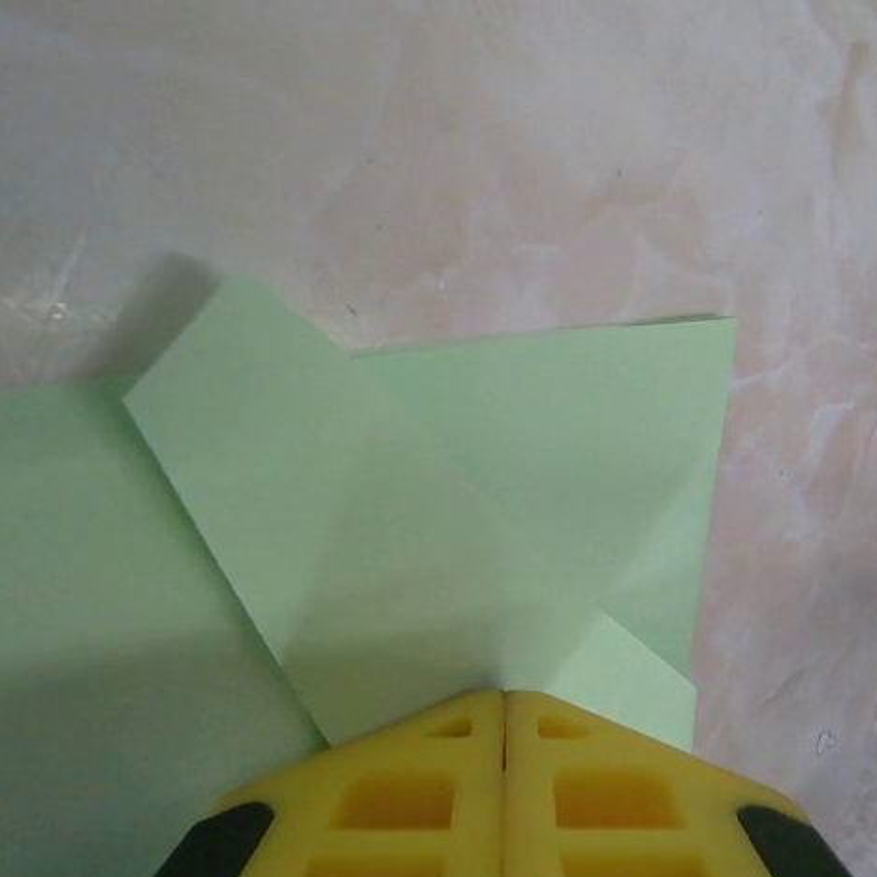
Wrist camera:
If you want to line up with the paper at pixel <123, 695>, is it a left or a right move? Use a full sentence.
Compared with the jaws, the paper at pixel <123, 695> is off to the left.

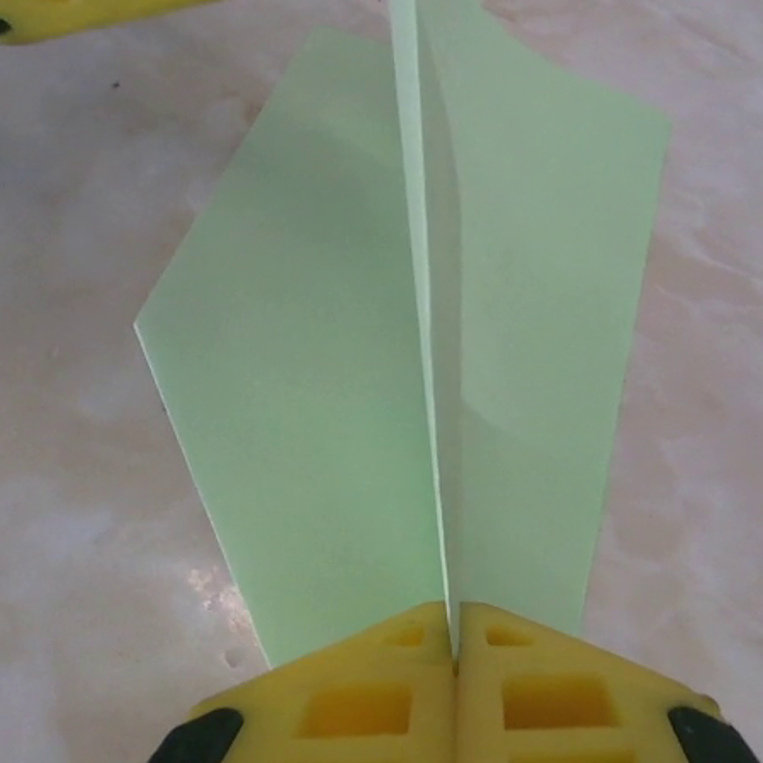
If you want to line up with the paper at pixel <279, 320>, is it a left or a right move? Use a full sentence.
Compared with the jaws, the paper at pixel <279, 320> is off to the left.

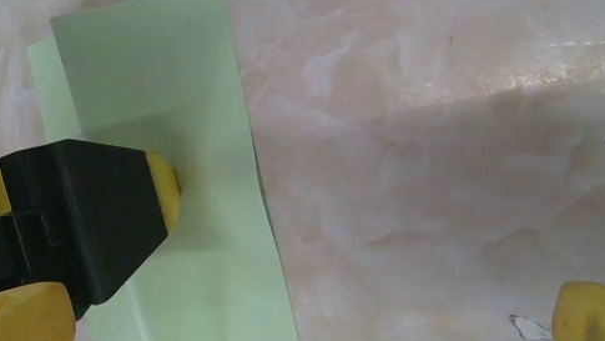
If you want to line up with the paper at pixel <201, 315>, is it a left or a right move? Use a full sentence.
Compared with the jaws, the paper at pixel <201, 315> is off to the left.

